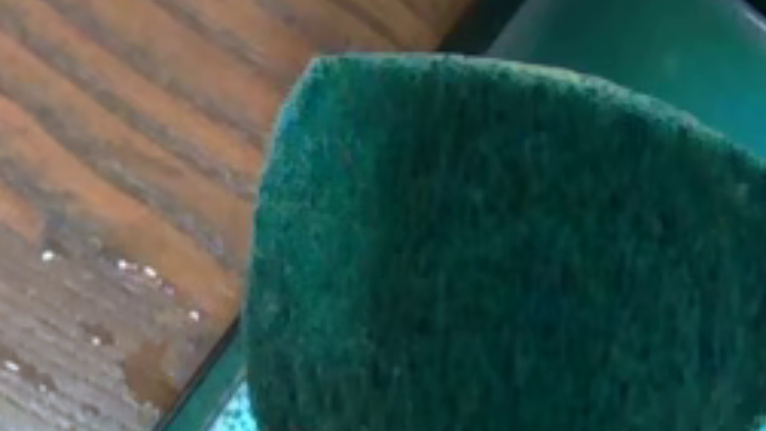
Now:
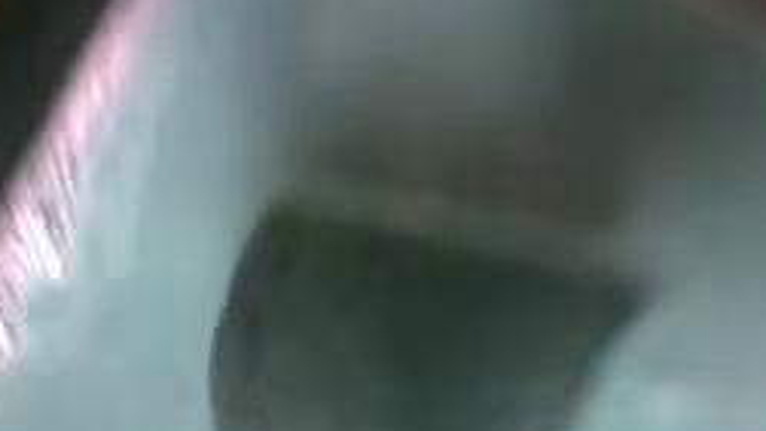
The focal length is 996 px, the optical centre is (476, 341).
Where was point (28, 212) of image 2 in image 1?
hidden
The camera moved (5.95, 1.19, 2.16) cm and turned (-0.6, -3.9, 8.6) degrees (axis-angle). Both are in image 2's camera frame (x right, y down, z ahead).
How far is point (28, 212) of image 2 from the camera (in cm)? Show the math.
In image 1: hidden, so can't triangulate
Estimated depth ≈ 17.0 cm
